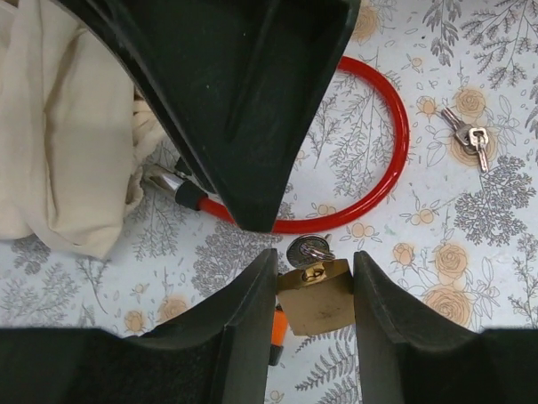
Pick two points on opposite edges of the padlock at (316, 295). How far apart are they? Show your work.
Physical span ~ 2.7 cm
Edge pixels: (311, 266), (324, 332)
Span in pixels = sqrt((324 - 311)**2 + (332 - 266)**2) = 67 px
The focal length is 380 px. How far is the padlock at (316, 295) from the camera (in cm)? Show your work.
Distance = focal length * physical span / span in pixels = 380 * 2.7 / 67 = 15.3 cm
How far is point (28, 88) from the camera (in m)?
0.304
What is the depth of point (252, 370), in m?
0.095
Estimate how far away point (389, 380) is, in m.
0.072
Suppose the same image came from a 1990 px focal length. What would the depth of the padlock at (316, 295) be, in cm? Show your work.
Distance = focal length * physical span / span in pixels = 1990 * 2.7 / 67 = 80.2 cm
